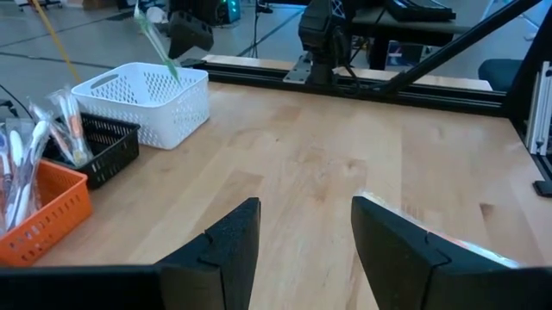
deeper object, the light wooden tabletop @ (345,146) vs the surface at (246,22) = surface at (246,22)
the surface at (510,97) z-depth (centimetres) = 49.3
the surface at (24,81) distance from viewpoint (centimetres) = 293.9
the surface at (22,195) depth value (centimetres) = 31.7
